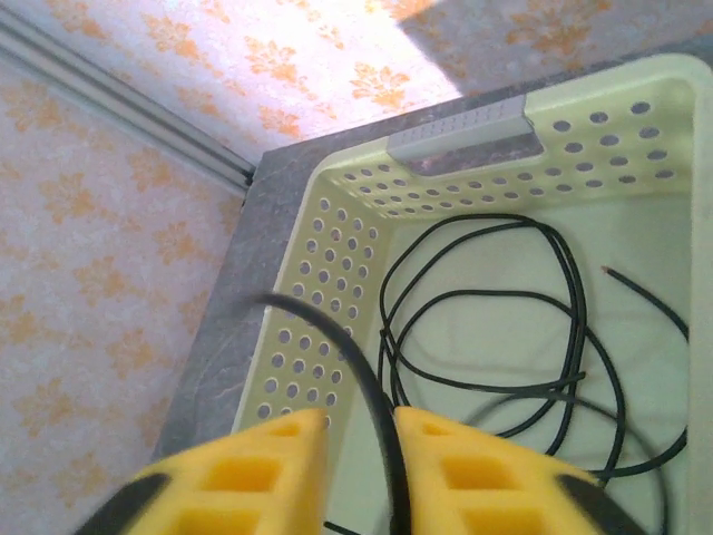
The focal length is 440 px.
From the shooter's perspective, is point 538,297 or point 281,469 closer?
point 281,469

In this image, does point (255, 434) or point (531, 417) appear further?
point (531, 417)

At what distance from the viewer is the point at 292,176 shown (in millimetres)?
470

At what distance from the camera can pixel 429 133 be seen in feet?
0.738

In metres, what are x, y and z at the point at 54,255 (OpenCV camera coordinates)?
(-0.324, -0.009, 0.456)

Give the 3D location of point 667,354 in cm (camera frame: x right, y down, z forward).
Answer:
(13.4, 4.0, 18.8)

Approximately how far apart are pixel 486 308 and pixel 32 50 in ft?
1.593

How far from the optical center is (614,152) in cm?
19.2

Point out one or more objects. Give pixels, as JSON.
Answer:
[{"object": "thin black cable", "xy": [490, 219]}]

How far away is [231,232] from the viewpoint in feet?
1.960

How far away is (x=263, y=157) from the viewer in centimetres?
53.6

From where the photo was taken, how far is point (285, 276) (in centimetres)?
26.6

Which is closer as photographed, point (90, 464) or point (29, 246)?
point (29, 246)

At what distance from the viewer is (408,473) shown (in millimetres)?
67

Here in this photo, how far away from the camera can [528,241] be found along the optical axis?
252 millimetres

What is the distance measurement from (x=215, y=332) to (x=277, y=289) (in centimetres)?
22.9

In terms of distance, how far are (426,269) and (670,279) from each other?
137 millimetres

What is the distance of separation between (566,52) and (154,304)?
1.625ft
